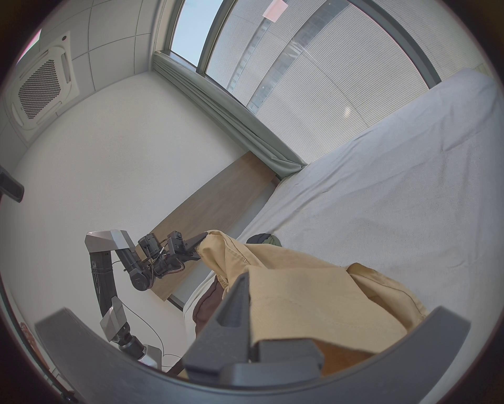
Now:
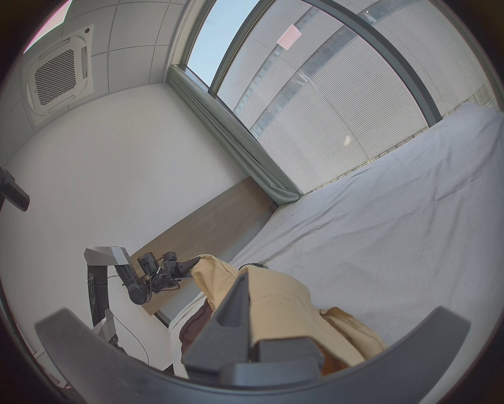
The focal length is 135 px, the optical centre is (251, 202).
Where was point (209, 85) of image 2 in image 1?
[196, 65]
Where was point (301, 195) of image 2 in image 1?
[304, 165]
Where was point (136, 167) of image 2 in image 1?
[133, 156]
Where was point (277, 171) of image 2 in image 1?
[277, 142]
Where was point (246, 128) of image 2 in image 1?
[242, 103]
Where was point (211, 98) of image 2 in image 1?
[201, 78]
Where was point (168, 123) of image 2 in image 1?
[159, 109]
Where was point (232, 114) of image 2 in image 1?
[226, 91]
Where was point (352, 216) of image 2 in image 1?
[359, 174]
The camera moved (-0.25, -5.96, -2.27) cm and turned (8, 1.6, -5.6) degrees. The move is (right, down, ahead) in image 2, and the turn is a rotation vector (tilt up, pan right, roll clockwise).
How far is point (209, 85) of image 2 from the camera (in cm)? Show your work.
In image 1: (196, 65)
Lens distortion: too large to triangulate
Depth ≈ 139.0 cm
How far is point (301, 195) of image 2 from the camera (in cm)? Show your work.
In image 1: (304, 165)
Lens distortion: small
With the camera's turn undone = (304, 165) rotated by (-8, -1.6, 5.6) degrees = (301, 190)
Parallax in y = 190 - 195 = -5 px, too small to triangulate
Depth ≈ 126.9 cm
